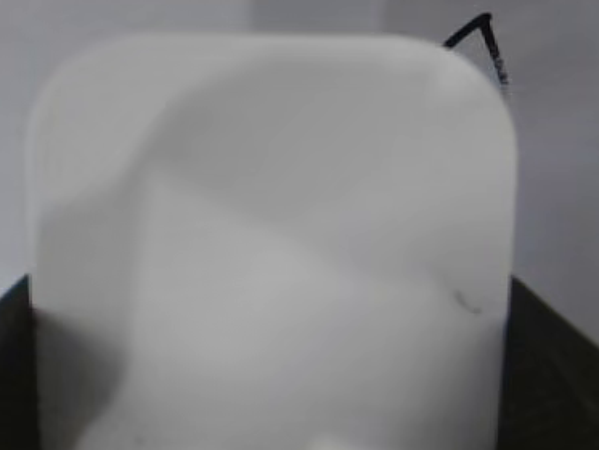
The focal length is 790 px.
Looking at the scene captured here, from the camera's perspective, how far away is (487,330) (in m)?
0.104

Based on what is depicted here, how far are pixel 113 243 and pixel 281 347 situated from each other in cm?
2.6

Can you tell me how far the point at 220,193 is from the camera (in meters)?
0.100

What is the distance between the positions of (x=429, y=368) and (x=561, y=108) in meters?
0.122

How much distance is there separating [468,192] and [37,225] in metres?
0.055

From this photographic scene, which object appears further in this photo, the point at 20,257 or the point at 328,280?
the point at 20,257

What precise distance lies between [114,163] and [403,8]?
12.4 centimetres

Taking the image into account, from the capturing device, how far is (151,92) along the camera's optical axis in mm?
98

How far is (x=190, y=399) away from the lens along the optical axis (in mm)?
105

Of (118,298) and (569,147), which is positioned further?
(569,147)

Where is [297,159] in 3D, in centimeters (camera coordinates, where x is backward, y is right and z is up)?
(-9.9, 0.0, 0.8)

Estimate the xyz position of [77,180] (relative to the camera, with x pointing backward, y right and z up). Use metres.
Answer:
(-0.100, -0.028, 0.006)

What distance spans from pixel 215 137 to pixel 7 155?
14.2 centimetres

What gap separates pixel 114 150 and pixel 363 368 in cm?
4.3

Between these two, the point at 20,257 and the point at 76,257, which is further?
the point at 20,257

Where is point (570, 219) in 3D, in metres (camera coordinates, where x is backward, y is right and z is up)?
(-0.210, 0.071, 0.002)

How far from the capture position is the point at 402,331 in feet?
0.338

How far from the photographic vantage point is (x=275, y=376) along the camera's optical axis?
0.104 meters

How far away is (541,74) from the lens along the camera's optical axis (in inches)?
7.95

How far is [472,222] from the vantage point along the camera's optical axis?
101mm

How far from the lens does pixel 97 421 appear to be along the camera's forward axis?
10.5 centimetres
